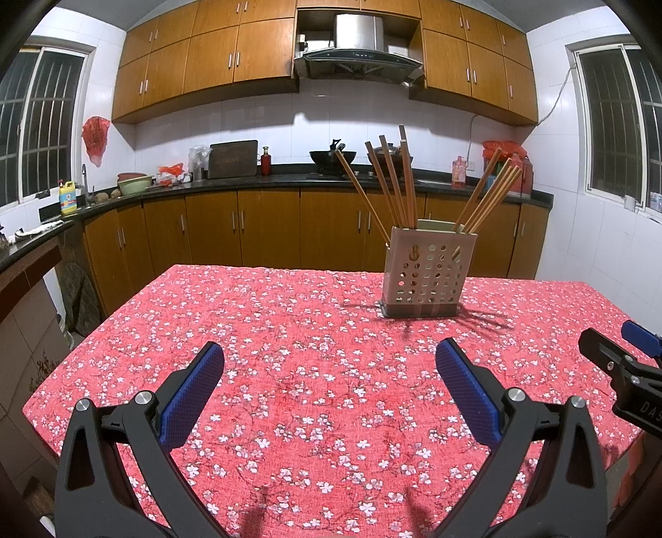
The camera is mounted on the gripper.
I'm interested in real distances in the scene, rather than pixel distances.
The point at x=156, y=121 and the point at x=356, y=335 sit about 2.53 metres from each other.
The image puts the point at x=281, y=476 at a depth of 0.15 metres.
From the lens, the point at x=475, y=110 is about 1.59 metres away.
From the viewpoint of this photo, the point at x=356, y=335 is 0.34 metres away.
